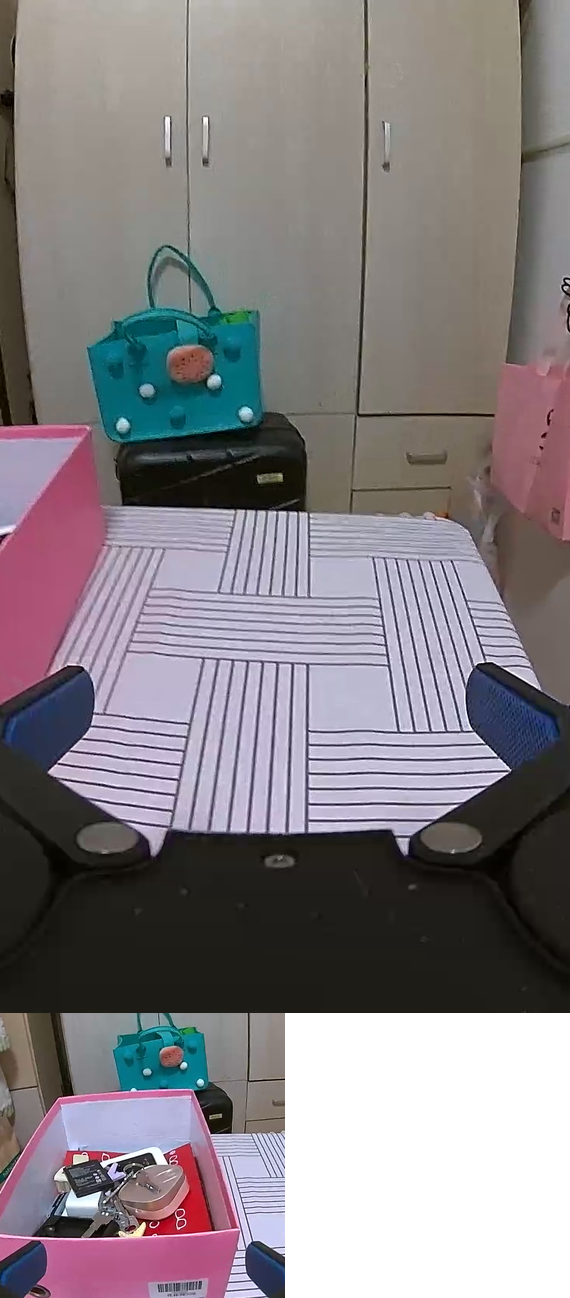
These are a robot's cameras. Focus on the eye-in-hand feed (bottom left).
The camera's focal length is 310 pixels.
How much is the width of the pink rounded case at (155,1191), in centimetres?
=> 8.1 centimetres
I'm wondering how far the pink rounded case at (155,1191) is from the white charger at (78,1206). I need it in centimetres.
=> 9.4 centimetres
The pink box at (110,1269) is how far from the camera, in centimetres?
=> 23.7 centimetres
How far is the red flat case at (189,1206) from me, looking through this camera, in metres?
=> 0.358 metres
